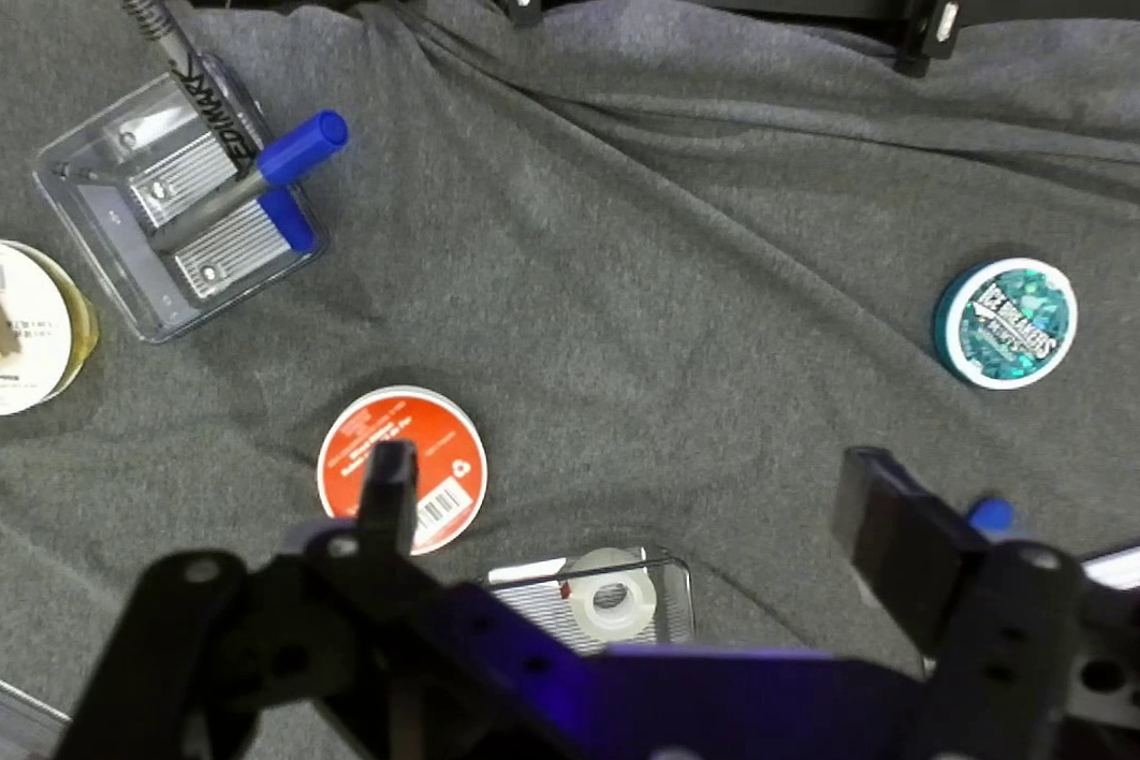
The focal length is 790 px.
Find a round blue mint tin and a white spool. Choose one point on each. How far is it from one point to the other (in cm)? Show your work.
Round blue mint tin: pixel (1009, 307), depth ≈ 47.7 cm
White spool: pixel (613, 624), depth ≈ 50.3 cm
Difference across the image ≈ 30.9 cm
Depth difference = 50.3 − 47.7 = 2.6 cm
Straight-line distance = √(difference across the image² + depth difference²) = √(30.9² + 2.6²) = 31.0 cm
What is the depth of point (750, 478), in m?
0.51
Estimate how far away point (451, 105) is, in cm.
46.0
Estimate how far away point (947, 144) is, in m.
0.46
